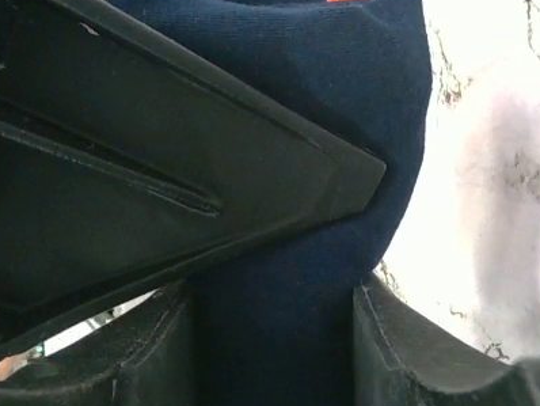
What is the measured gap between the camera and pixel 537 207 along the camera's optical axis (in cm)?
15.1

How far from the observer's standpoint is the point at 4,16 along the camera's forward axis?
8.3 cm

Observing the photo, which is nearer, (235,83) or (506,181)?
(235,83)

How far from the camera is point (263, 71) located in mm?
102

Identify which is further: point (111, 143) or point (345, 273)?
point (345, 273)

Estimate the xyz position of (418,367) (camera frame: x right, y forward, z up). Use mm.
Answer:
(20, 72, -23)

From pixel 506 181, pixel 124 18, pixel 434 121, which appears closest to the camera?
pixel 124 18

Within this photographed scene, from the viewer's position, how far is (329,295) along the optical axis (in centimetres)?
11.6

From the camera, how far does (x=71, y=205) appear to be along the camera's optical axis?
9.6 centimetres

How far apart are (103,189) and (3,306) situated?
28mm

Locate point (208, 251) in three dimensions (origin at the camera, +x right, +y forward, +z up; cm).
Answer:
(-1.2, 10.8, -1.0)

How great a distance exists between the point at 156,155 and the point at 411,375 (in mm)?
60

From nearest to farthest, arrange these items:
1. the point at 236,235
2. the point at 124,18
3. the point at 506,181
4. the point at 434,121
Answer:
the point at 124,18, the point at 236,235, the point at 506,181, the point at 434,121

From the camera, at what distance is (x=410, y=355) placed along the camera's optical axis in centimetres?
7.8

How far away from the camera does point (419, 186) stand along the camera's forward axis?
0.644ft

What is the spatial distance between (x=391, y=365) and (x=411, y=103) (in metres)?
0.059

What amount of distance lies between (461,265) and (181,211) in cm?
11.5

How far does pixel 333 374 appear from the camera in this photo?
0.121 meters

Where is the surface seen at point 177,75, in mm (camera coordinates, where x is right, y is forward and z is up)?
(-16, 96, 23)

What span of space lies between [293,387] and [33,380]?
0.208 feet

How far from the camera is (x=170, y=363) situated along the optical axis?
0.299 feet

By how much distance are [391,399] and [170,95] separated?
0.063 m

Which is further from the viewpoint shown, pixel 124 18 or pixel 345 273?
pixel 345 273
